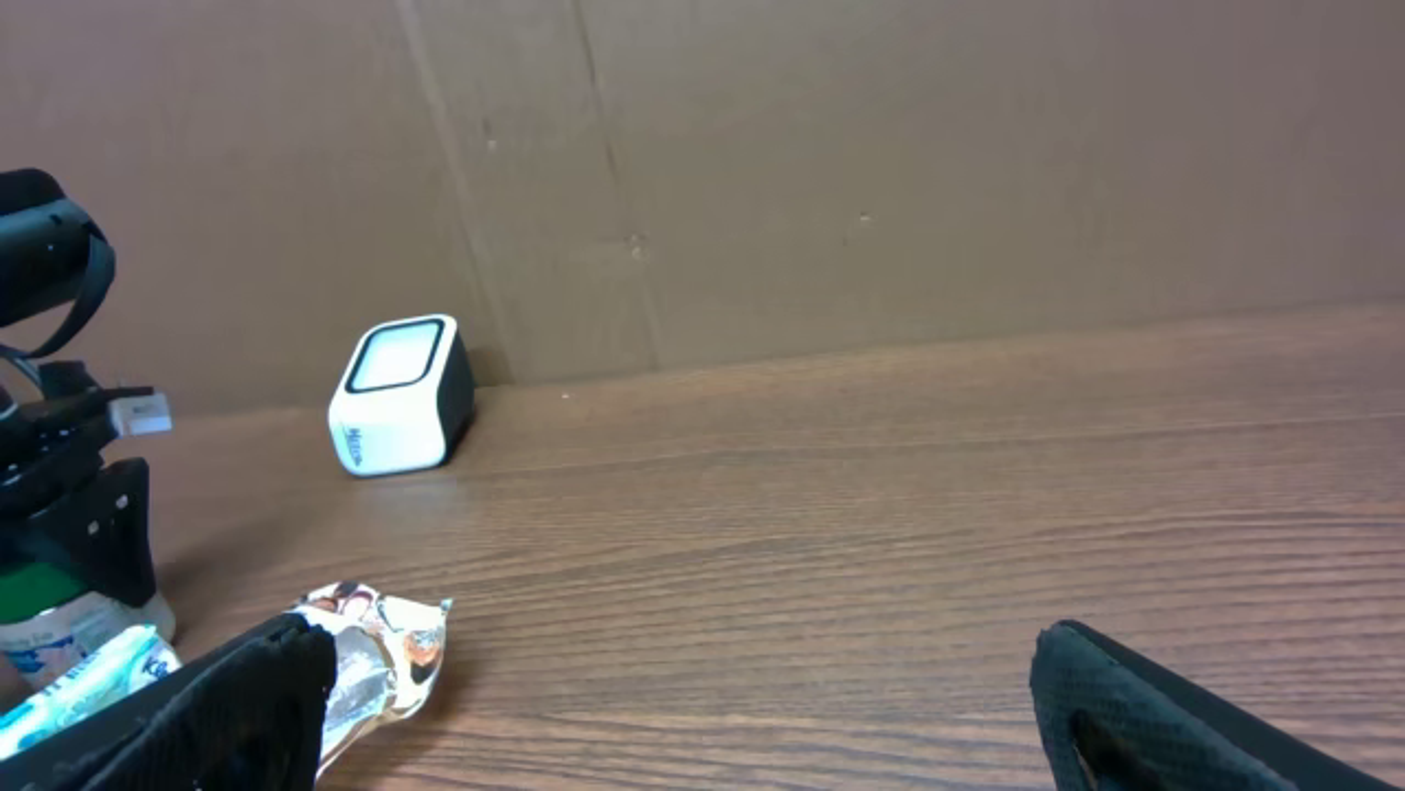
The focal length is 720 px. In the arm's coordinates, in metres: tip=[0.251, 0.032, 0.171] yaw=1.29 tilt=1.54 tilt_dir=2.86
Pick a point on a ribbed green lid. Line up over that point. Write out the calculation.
Ribbed green lid: at (36, 585)
Going straight down, the gripper lands: below the picture
Error right in the picture ≈ -0.342 m
Error up in the picture ≈ 0.194 m
Picture right, in the arm's axes = (cos(yaw), sin(yaw)) = (cos(1.29), sin(1.29)) = (0.277, 0.961)
Picture up, in the arm's axes = (-sin(yaw), cos(yaw)) = (-0.961, 0.277)
Move = error right * picture right + error up * picture up = -0.342 * (0.277, 0.961) + 0.194 * (-0.961, 0.277) = (-0.281, -0.275) m
Goal = tip + move = (0.251, 0.032) + (-0.281, -0.275) = (-0.030, -0.243) m
Length of the move = sqrt((-0.281)^2 + (-0.275)^2) = 0.393 m
Lined up before moving (within 0.02 m)? 0.393 >= 0.02, so no
